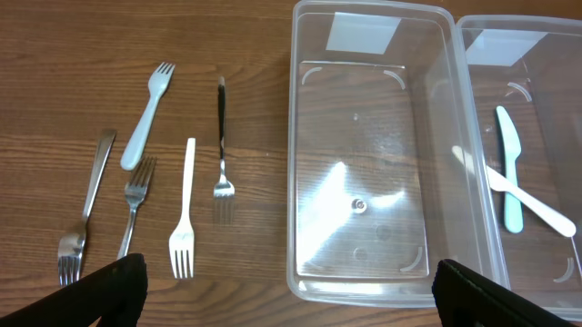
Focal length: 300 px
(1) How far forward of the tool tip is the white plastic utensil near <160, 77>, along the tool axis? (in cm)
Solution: 33.5 cm forward.
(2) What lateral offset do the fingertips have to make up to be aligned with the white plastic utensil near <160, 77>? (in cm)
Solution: Maybe 17.7 cm left.
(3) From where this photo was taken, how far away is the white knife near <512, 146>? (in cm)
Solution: Looks like 38.9 cm.
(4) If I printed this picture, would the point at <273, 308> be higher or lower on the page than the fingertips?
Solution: The point at <273, 308> is lower in the picture.
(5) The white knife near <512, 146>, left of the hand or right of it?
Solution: Pretty sure it's right.
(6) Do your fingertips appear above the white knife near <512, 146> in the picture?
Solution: No.
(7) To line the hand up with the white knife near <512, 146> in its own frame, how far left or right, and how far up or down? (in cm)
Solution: Shift 29.3 cm right and 7.8 cm down.
